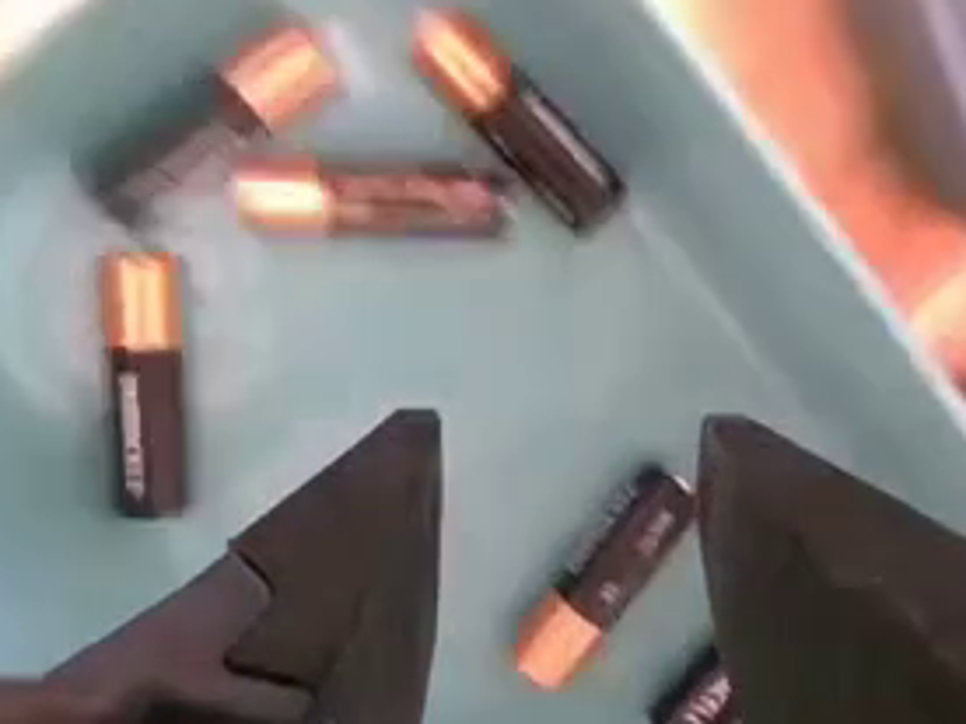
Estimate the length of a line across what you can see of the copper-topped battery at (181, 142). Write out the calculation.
True span ≈ 4.7 cm
Endpoints: (99, 197), (321, 50)
Apparent span = sqrt((321 - 99)^2 + (197 - 50)^2) = 266 px
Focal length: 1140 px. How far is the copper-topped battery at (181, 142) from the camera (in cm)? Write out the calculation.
Distance = focal length * true span / apparent span = 1140 * 4.7 / 266 = 20.1 cm
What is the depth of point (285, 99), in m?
0.203
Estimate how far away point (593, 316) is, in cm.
22.6
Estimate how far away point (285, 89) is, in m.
0.202
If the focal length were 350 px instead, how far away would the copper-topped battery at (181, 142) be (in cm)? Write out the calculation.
Distance = focal length * true span / apparent span = 350 * 4.7 / 266 = 6.2 cm
